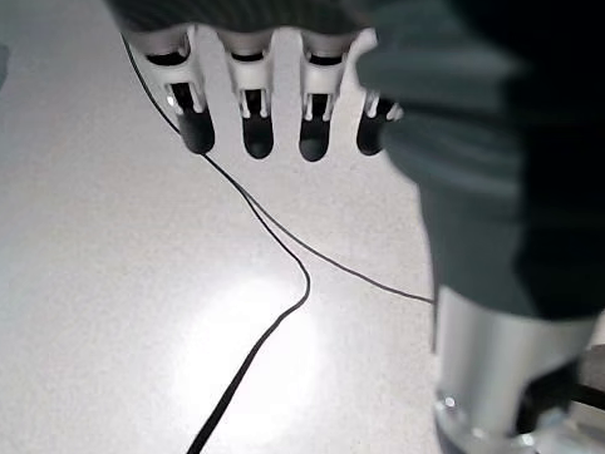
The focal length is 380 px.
**Give me the range from the camera to the point at (299, 326). [cm]**
58.0 cm

**Find the distance between the point at (419, 310) and the camera. [cm]**
55.8 cm

**farther from camera: the point at (368, 366) or the point at (142, 168)?**
the point at (142, 168)

**From where this photo was taken, how far away is the point at (269, 442)? [cm]**
52.7 cm

**What's the distance from my viewpoint to the point at (343, 124)? [cm]**
68.9 cm

**how far the point at (142, 168) from the point at (419, 310)
[cm]**
55.6 cm

**For this image, determine the depth of the point at (340, 182). [cm]**
65.7 cm

